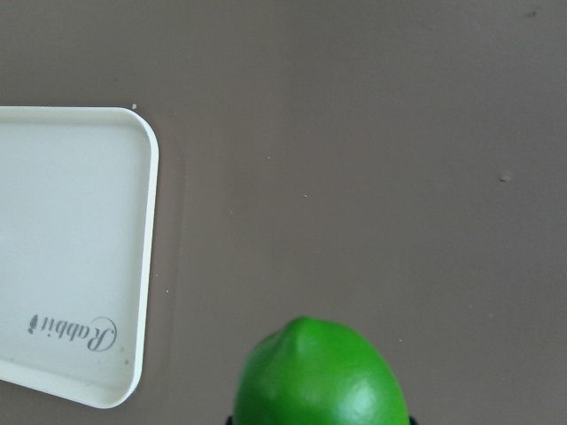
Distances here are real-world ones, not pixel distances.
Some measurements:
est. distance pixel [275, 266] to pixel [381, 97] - 12.8 cm.
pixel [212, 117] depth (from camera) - 28.9 cm.
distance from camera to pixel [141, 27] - 30.9 cm.
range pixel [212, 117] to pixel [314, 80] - 7.7 cm.
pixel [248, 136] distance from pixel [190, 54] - 7.7 cm.
